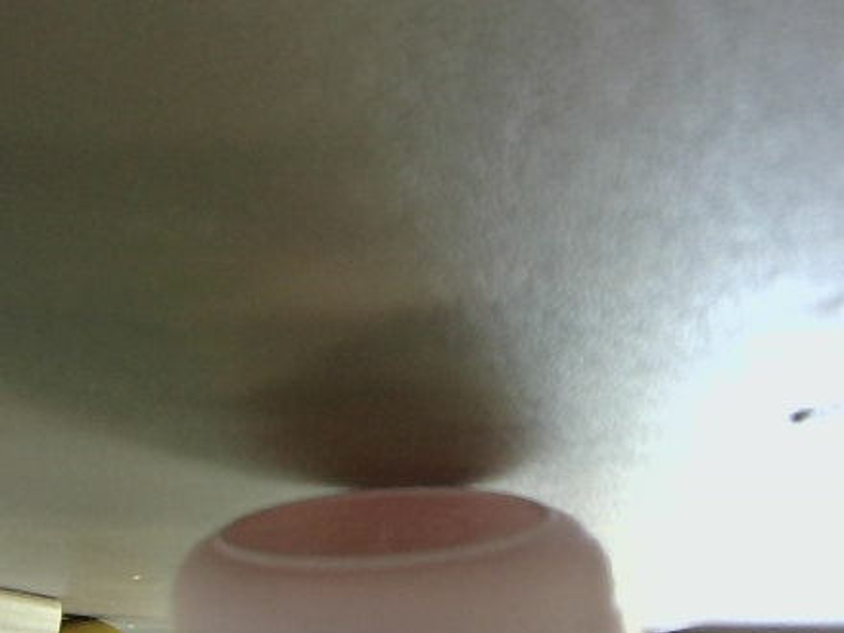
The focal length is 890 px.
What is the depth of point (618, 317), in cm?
7.7
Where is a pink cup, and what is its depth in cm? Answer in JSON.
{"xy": [422, 605], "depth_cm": 9.4}
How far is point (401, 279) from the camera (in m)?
0.071
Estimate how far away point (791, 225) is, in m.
0.061
